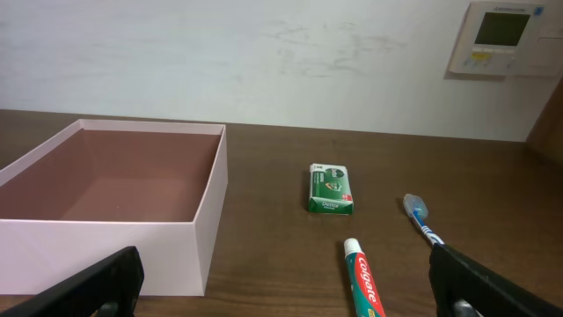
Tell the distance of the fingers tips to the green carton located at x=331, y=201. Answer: It's 0.280m.
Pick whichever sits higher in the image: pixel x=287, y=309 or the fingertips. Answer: The fingertips are higher in the image.
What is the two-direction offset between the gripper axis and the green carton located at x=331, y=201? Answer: Move 0.065m right and 0.131m down.
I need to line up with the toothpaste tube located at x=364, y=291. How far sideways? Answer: Should be 0.077m right.
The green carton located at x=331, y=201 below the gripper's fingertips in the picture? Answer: No.
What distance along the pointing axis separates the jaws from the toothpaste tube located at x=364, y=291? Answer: That'd be 0.113m.
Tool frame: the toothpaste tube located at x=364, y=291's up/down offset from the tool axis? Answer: Nudge it 0.146m down.
